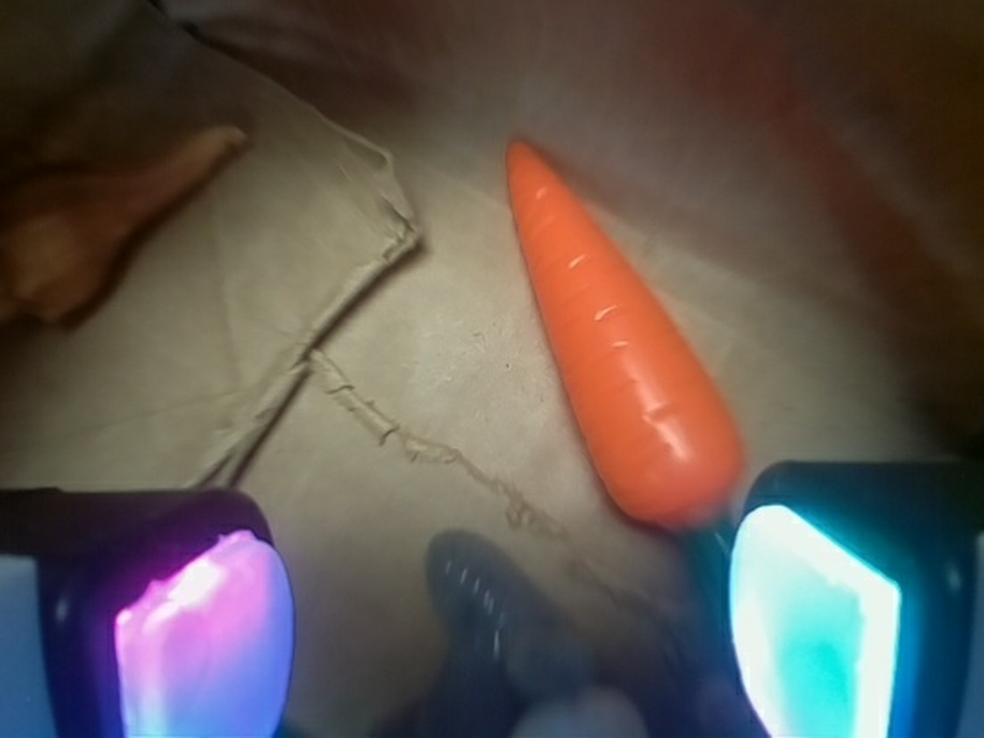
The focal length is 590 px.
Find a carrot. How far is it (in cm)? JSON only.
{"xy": [615, 345], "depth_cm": 12.4}
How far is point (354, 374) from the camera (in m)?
0.144
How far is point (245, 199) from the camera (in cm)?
15.4
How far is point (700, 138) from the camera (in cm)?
13.2
